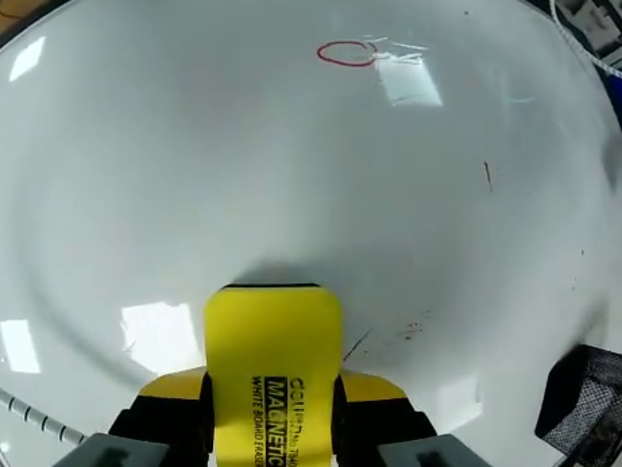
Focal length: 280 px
depth of the red circle at <346, 53>: 0.14 meters
Euclidean distance the eraser at <274, 365> to point <139, 124>: 0.13 meters
the eraser at <274, 365>-to-point <203, 29> depth gap: 0.05 meters
depth to point <139, 124>: 0.12 meters
depth reading for point <335, 22>: 0.14 meters
point <252, 193> distance from the red circle at <346, 53>: 0.10 meters
depth at point <252, 193>: 0.13 meters
lens-to-point <336, 203> distance: 0.13 meters
